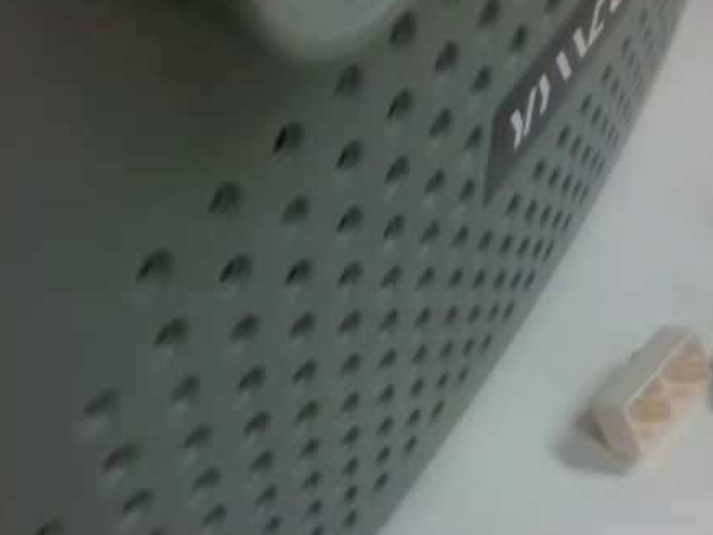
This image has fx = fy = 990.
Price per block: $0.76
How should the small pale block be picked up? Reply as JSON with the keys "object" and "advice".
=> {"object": "small pale block", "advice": "Grip it gently by its two long opposite sides and lift straight up, keeping clear of the grey perforated object beside it."}
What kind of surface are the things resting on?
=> A smooth white surface
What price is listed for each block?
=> $0.76 per block
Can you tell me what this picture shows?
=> A blurry close-up shows a grey surface covered in small holes with a dark label on it, next to a small pale block with orange-tan patches on a white surface.
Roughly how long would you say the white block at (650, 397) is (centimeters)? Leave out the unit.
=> 3.5
